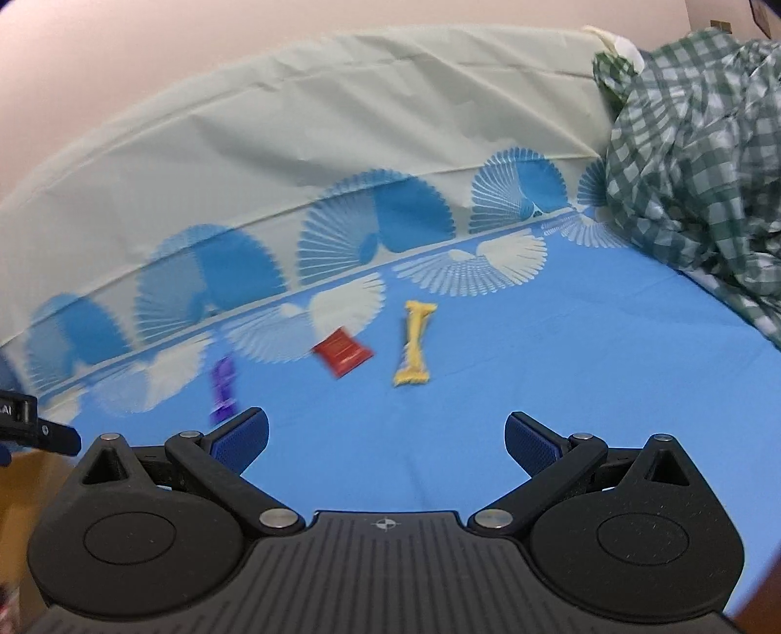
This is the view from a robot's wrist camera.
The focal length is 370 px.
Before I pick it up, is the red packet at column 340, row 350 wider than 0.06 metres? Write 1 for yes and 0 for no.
0
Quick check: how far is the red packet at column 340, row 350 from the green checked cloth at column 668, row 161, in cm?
59.4
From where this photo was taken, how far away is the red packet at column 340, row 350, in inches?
18.1
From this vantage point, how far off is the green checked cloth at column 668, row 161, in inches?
16.3
